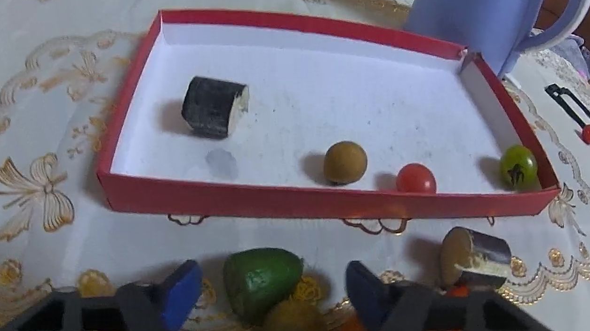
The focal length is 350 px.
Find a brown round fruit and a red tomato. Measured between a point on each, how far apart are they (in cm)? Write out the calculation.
Brown round fruit: pixel (345, 163), depth ~ 20.0 cm
Red tomato: pixel (415, 178), depth ~ 20.1 cm
Offset across the image ~ 4.5 cm
Depth offset = 20.1 - 20.0 = 0.1 cm
Straight-line distance = sqrt(offset across the image**2 + depth offset**2) = sqrt(4.5**2 + 0.1**2) = 4.5 cm
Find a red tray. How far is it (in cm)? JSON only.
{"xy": [239, 201], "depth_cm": 17.6}
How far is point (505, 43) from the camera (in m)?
0.319
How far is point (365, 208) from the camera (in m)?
0.191
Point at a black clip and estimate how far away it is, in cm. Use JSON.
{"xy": [568, 102], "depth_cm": 41.2}
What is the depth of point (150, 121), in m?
0.227
